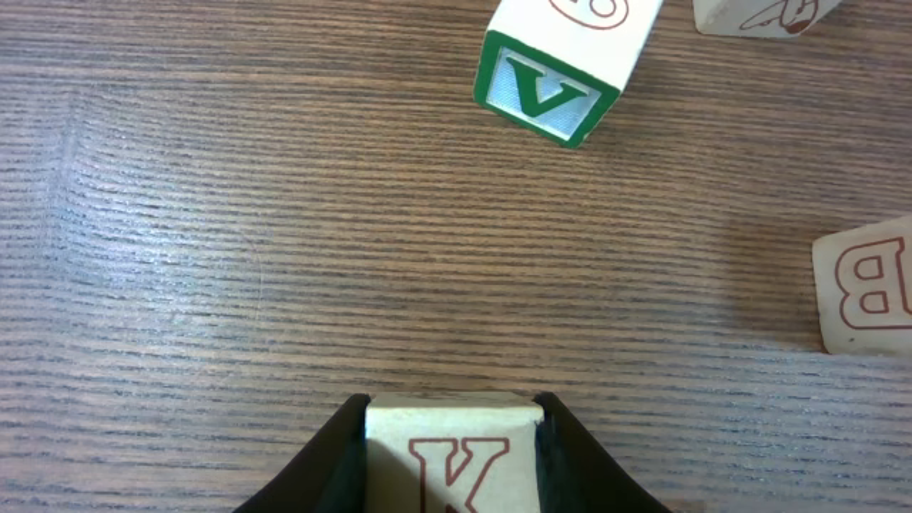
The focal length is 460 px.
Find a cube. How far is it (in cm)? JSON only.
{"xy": [862, 257], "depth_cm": 10.4}
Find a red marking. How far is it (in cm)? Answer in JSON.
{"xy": [451, 475], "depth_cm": 7.8}
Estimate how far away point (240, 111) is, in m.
0.115
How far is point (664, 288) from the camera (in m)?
0.114
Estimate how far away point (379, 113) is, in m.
0.117
